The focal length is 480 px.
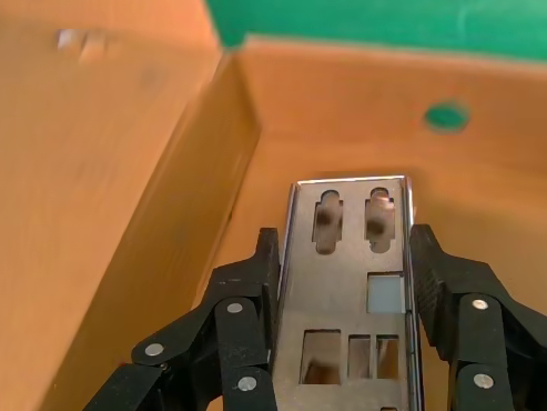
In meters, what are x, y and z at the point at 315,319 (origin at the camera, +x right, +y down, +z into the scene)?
(0.014, 0.037, 0.153)

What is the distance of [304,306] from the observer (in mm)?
157

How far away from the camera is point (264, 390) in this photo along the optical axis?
89 millimetres

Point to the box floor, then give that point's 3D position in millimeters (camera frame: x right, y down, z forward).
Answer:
[528, 292], at (114, 39, 205)

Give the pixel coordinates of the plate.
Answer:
[351, 313]

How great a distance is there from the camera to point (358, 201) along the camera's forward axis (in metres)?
0.182

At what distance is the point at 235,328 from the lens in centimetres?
10.8

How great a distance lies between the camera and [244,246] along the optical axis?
236mm

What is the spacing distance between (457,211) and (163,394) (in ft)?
0.587

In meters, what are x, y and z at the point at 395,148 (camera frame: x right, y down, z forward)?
(0.065, -0.030, 0.251)

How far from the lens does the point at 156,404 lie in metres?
0.096

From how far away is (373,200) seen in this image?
0.598 feet

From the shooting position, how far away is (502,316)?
0.105 m
